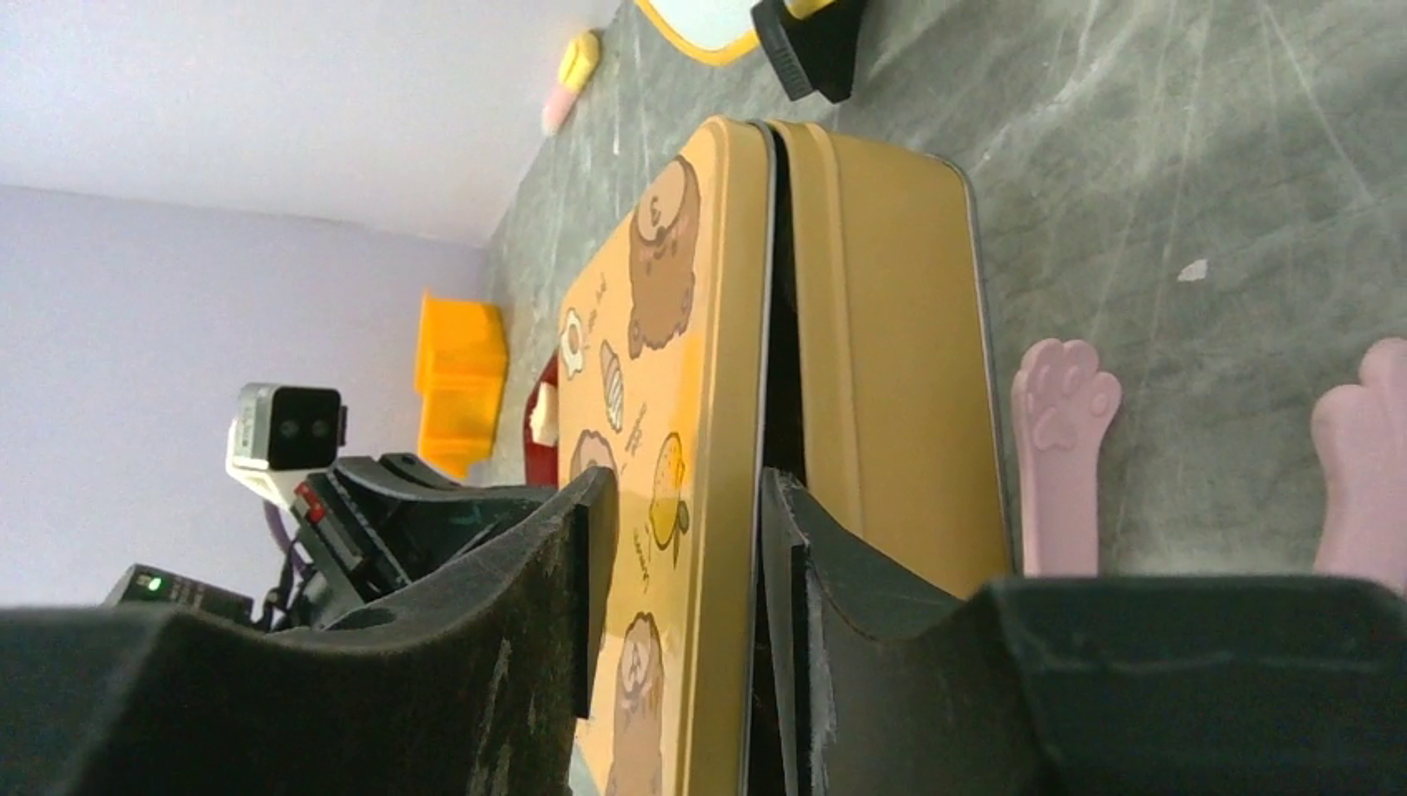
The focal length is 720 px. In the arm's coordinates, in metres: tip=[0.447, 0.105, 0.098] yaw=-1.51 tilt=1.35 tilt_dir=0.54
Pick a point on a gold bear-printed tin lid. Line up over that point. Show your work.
Gold bear-printed tin lid: pixel (661, 327)
Spot straight below the gripper: (705, 485)
Gap right in the image ≈ -0.029 m
Gap up in the image ≈ 0.042 m
Image right, in the arm's axes = (cos(yaw), sin(yaw)) = (cos(-1.51), sin(-1.51)) = (0.061, -0.998)
Image up, in the arm's axes = (-sin(yaw), cos(yaw)) = (0.998, 0.061)
Move = gap right * image right + gap up * image up = -0.029 * (0.061, -0.998) + 0.042 * (0.998, 0.061) = (0.040, 0.032) m
Goal = tip + move = (0.447, 0.105) + (0.040, 0.032) = (0.487, 0.137) m
Length of the move = sqrt(0.040^2 + 0.032^2) = 0.051 m
Already lined up (within 0.02 m)? 0.051 >= 0.02, so no
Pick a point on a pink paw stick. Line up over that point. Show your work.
Pink paw stick: pixel (1067, 397)
Spot straight below the gripper: (705, 485)
Gap right in the image ≈ 0.037 m
Gap up in the image ≈ 0.018 m
Image right, in the arm's axes = (cos(yaw), sin(yaw)) = (cos(-1.51), sin(-1.51)) = (0.061, -0.998)
Image up, in the arm's axes = (-sin(yaw), cos(yaw)) = (0.998, 0.061)
Move = gap right * image right + gap up * image up = 0.037 * (0.061, -0.998) + 0.018 * (0.998, 0.061) = (0.020, -0.036) m
Goal = tip + move = (0.447, 0.105) + (0.020, -0.036) = (0.467, 0.069) m
Length of the move = sqrt(0.020^2 + (-0.036)^2) = 0.041 m
Already lined up (within 0.02 m)? 0.041 >= 0.02, so no
